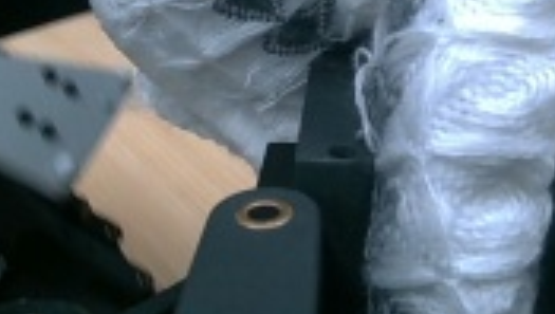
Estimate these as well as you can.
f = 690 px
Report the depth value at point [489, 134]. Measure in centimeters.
It's about 6.8 centimeters away.

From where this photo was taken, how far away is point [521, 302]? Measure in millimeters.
About 72 millimeters.

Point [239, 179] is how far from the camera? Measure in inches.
About 14.9 inches from the camera.

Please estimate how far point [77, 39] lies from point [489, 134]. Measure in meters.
About 0.461 meters apart.

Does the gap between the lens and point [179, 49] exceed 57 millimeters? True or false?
True.

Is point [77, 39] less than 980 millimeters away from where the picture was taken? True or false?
True.

